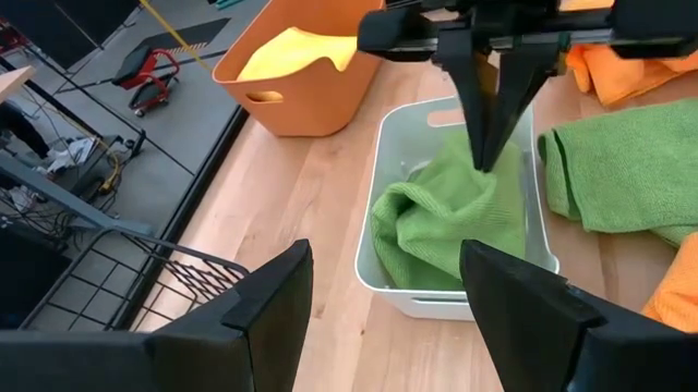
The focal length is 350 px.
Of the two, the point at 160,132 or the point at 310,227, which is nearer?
the point at 310,227

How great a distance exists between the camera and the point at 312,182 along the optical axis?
0.469 m

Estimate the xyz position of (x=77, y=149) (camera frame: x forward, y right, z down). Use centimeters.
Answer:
(297.7, -233.0, -42.9)

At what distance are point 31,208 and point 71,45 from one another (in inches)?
129.61

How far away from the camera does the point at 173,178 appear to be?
2493mm

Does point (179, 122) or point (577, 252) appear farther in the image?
point (179, 122)

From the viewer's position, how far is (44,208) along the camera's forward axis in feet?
8.680

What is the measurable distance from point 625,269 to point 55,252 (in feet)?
9.178

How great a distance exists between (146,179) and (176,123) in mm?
626

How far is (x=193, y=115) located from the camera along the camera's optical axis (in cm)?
296.5

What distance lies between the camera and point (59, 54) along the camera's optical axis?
464.6 cm

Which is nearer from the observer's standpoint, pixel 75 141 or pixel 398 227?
pixel 398 227

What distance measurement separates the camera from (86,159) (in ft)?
9.282

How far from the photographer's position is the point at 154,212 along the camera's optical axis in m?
2.317

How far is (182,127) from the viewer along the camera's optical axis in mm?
2909

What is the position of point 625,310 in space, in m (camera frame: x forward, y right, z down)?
(0.063, 0.049, 0.020)

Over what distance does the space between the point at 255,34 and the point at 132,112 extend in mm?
3560
